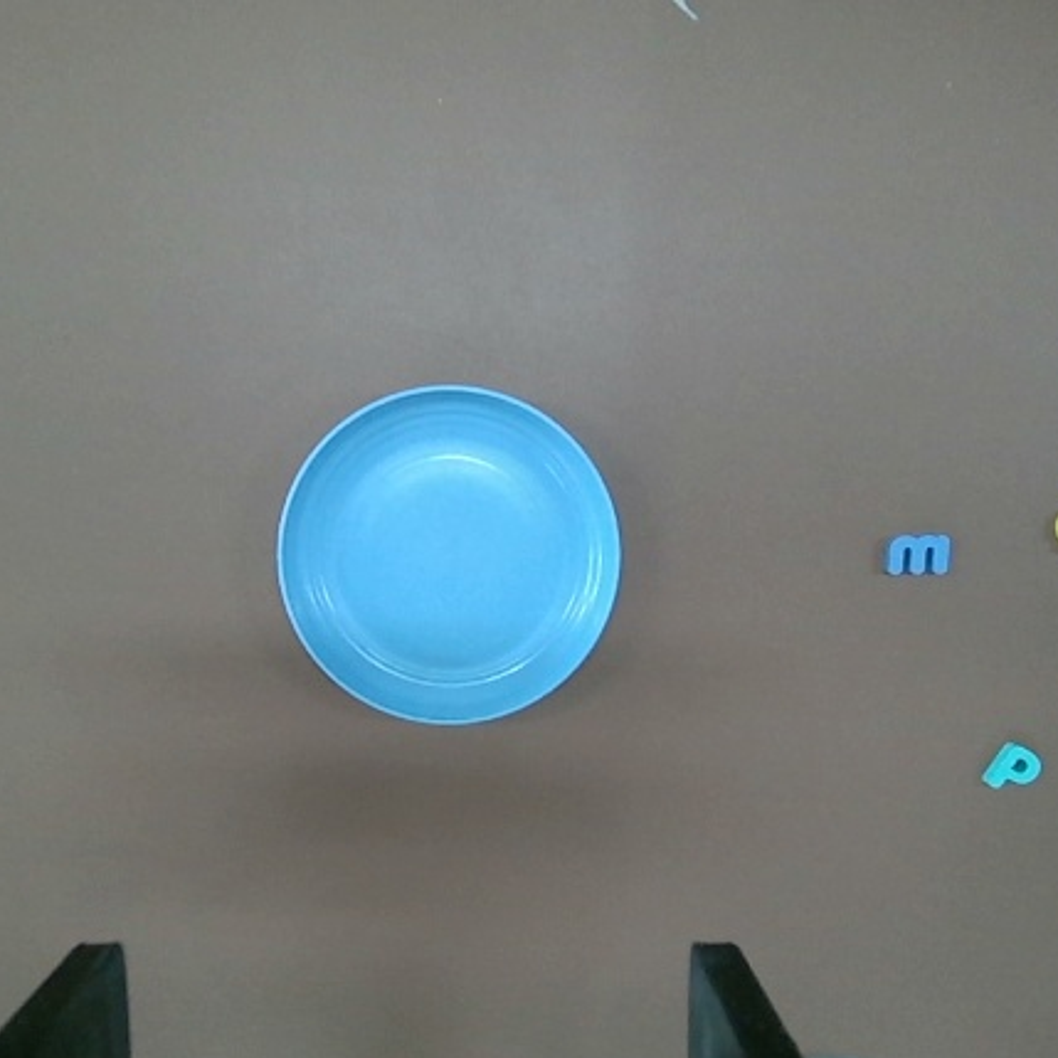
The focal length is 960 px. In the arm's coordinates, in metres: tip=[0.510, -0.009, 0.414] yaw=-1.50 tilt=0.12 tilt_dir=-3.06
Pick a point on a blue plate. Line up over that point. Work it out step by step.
Blue plate: pixel (447, 556)
Where the gripper would land: (452, 561)
Offset right in the picture ≈ -0.004 m
Offset up in the picture ≈ 0.003 m
Picture right, in the arm's axes = (cos(yaw), sin(yaw)) = (cos(-1.50), sin(-1.50)) = (0.071, -0.997)
Picture up, in the arm's axes = (-sin(yaw), cos(yaw)) = (0.997, 0.071)
Move = offset right × picture right + offset up × picture up = -0.004 × (0.071, -0.997) + 0.003 × (0.997, 0.071) = (0.003, 0.004) m
New position = tip + move = (0.510, -0.009) + (0.003, 0.004) = (0.513, -0.005) m
Length of the move = √(0.003² + 0.004²) = 0.005 m
Lined up already (within 0.02 m)? 0.005 < 0.02, so yes
